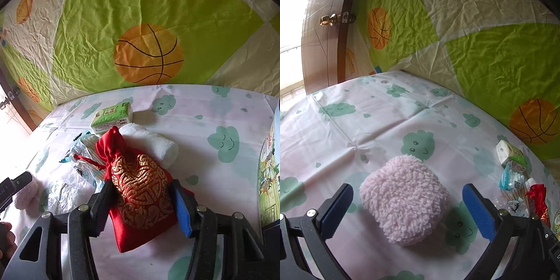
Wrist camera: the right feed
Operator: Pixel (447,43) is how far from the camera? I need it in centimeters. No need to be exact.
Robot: 27 cm.
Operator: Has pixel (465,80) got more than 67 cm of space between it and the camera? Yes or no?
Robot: No.
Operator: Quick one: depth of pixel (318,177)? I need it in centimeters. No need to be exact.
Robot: 11 cm.
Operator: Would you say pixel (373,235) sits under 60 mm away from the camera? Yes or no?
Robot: No.
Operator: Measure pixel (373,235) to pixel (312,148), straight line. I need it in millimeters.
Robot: 128 mm.
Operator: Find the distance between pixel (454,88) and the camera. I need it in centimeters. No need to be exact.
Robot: 35 cm.
